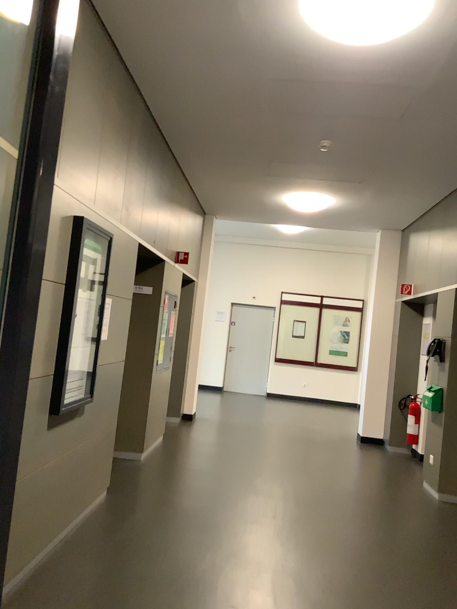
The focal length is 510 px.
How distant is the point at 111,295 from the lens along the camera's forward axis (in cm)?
364

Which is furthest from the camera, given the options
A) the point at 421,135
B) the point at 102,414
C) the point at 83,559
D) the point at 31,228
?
the point at 421,135

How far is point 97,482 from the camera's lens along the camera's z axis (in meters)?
3.70

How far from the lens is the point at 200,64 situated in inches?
128

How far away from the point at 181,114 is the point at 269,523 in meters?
3.23

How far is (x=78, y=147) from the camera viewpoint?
2.81 meters

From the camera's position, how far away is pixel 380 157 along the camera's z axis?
445 cm

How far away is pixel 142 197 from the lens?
4.24 metres

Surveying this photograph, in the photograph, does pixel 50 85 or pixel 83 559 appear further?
pixel 83 559

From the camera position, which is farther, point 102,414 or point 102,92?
point 102,414

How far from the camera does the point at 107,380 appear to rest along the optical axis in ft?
12.2

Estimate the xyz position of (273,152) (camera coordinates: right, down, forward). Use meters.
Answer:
(0.40, -1.37, 4.62)

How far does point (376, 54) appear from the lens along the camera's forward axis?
292cm

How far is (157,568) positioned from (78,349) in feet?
4.46

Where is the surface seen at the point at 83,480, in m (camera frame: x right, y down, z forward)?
(-0.98, 1.20, 3.41)

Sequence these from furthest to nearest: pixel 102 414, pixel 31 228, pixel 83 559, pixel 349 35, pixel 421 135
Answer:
pixel 421 135, pixel 102 414, pixel 83 559, pixel 349 35, pixel 31 228

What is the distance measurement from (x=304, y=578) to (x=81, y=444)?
5.33ft

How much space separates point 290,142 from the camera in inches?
171

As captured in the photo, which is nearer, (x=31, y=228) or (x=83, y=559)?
(x=31, y=228)

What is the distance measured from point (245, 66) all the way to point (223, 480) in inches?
138

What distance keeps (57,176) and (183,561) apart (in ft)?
7.71

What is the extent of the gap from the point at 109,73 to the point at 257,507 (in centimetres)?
339

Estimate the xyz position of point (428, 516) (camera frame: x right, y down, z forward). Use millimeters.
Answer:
(1725, 1852, 4402)
